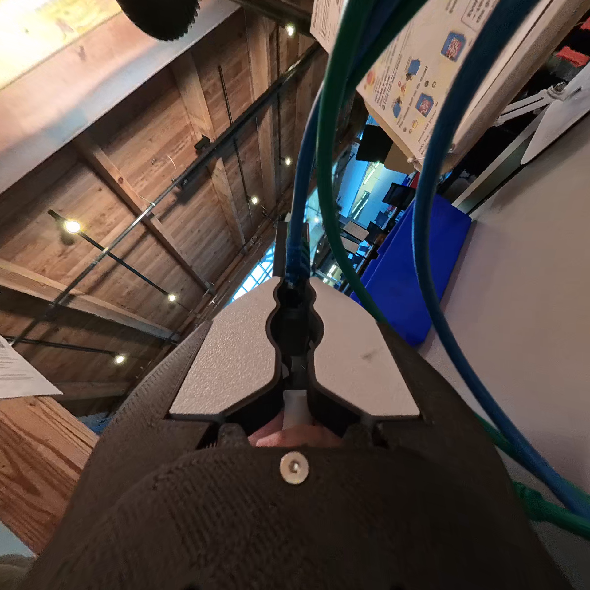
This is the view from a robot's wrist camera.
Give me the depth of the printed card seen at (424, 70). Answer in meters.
About 0.336 meters from the camera.

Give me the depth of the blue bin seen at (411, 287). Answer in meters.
About 0.353 meters from the camera.

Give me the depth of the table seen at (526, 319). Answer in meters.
About 0.187 meters from the camera.

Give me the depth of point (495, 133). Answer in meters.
About 1.522 meters from the camera.

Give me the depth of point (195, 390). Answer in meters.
About 0.069 meters from the camera.

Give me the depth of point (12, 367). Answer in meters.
About 0.837 meters from the camera.

